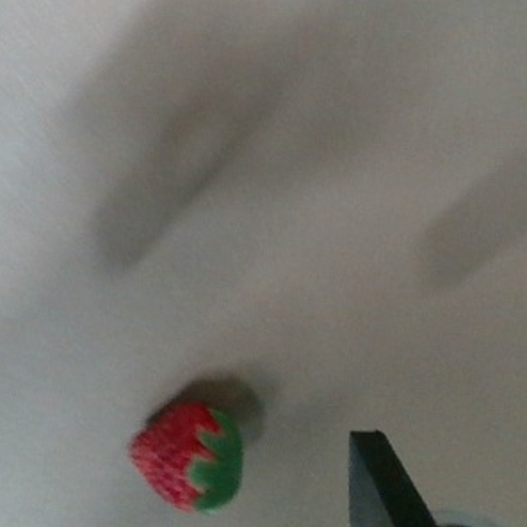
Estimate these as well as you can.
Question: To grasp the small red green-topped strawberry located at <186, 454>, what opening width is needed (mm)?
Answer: 32 mm.

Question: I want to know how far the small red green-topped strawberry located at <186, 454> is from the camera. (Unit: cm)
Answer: 20 cm.

